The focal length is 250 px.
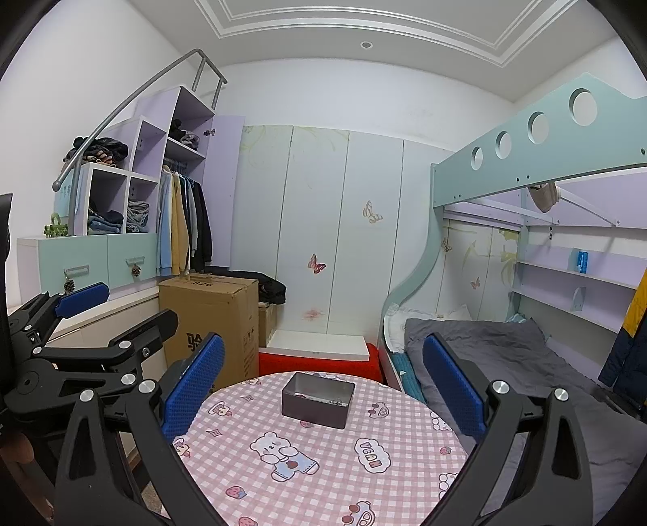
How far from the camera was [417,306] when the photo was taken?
1680 millimetres

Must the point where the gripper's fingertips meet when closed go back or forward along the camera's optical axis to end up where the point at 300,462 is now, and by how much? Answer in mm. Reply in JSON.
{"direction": "forward", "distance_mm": 206}

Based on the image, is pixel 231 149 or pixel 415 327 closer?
pixel 415 327

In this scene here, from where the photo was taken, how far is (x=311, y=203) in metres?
1.637

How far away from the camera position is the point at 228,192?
1580 millimetres

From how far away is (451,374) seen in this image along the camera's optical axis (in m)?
0.086

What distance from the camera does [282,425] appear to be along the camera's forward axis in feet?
1.422

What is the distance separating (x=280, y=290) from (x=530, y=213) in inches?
67.19

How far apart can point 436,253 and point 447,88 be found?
1.400 m

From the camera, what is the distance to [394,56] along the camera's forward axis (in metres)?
1.393

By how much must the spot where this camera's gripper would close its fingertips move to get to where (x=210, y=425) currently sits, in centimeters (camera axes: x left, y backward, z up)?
(22.7, -25.9, -29.1)

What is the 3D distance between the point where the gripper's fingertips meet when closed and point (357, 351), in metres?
1.443

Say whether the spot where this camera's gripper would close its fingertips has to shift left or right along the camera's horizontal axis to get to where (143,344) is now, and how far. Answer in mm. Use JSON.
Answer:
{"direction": "left", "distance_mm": 96}

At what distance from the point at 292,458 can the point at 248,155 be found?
174.6 centimetres

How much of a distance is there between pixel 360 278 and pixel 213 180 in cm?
122.5

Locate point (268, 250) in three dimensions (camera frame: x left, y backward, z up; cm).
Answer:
(36.9, -168.1, 8.6)

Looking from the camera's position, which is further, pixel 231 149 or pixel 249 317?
pixel 231 149

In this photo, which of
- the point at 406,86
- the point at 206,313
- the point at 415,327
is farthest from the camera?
the point at 406,86

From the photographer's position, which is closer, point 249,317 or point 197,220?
point 249,317

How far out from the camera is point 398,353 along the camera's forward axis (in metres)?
1.364

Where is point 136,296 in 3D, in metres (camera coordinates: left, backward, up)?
(0.868, -0.917, -0.154)

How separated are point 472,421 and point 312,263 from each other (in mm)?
1625

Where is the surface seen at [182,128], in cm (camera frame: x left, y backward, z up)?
(107.6, -148.7, 103.0)

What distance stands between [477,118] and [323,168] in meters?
1.400

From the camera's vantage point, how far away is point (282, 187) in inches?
64.15

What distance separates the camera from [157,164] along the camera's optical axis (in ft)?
3.478

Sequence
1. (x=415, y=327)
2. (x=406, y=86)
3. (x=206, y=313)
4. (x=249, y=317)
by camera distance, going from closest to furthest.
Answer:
(x=206, y=313) < (x=249, y=317) < (x=415, y=327) < (x=406, y=86)
